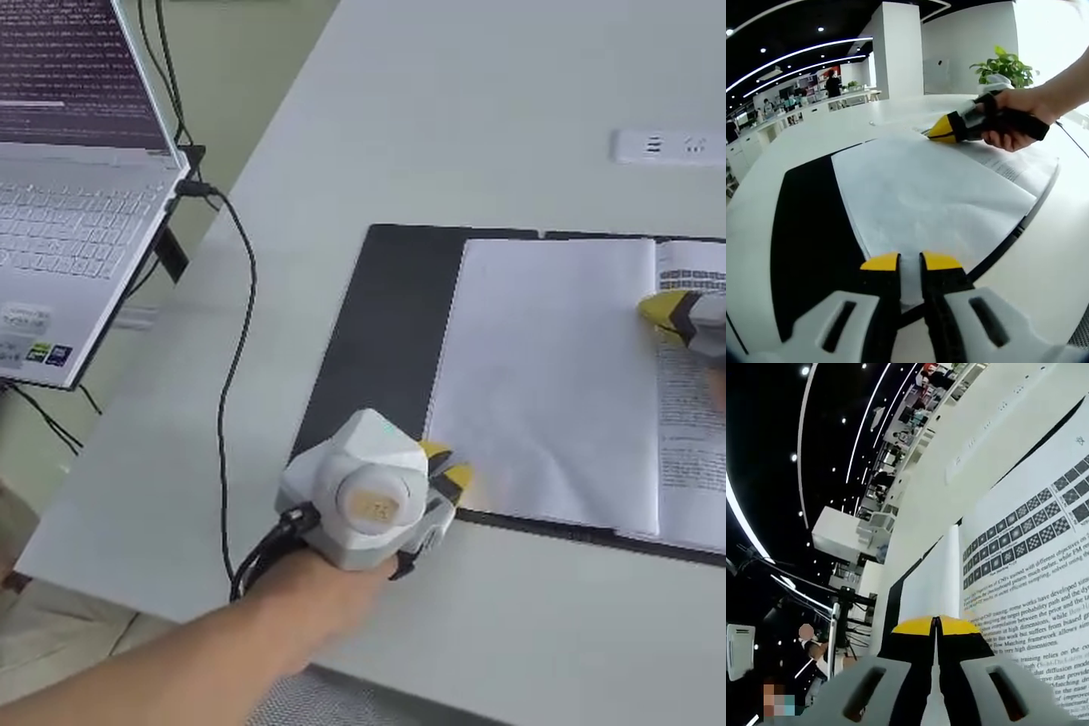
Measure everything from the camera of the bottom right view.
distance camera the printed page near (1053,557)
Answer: 5.8cm
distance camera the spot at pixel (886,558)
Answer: 63.6cm
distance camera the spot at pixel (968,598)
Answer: 11.2cm
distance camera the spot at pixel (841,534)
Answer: 425.8cm
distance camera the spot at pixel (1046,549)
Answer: 6.3cm
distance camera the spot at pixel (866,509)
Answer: 516.4cm
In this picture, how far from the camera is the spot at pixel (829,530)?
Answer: 423.0cm
